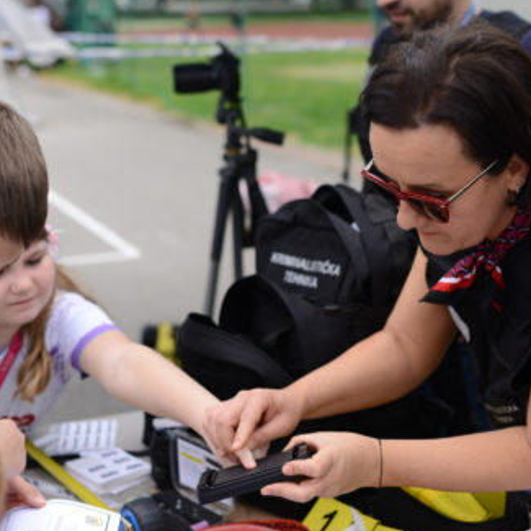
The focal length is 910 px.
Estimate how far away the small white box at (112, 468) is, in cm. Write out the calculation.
Edges: (71, 475), (149, 463)
Actual size ≈ 17.1 cm
Size in the image = √((149 - 71)² + (475 - 463)²) = 79 px
Distance from the camera = focal length · actual size / size in the image = 910 · 17.1 / 79 = 197.0 cm
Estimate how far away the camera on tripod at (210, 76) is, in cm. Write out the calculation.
Edges: (172, 72), (240, 72)
Actual size ≈ 25.5 cm
Size in the image = 240 - 172 = 68 px
Distance from the camera = focal length · actual size / size in the image = 910 · 25.5 / 68 = 341.2 cm
